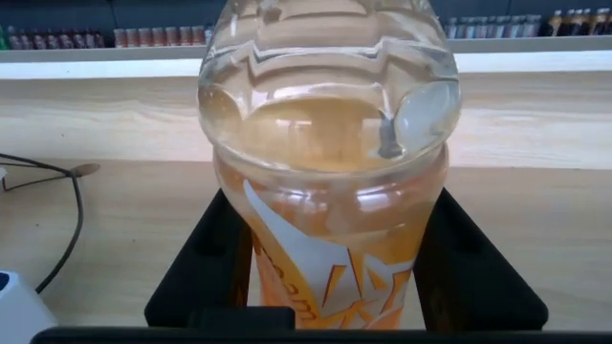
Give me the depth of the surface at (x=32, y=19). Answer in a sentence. The surface at (x=32, y=19) sits 1687 mm from the camera.
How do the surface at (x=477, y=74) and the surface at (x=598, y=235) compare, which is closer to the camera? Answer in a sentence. Between the surface at (x=477, y=74) and the surface at (x=598, y=235), the one closer to the camera is the surface at (x=598, y=235).
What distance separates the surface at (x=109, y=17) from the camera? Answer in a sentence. As far as I can tell, the surface at (x=109, y=17) is 1699 mm from the camera.
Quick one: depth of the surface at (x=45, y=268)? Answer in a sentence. Measured from the camera, the surface at (x=45, y=268) is 295 mm away.
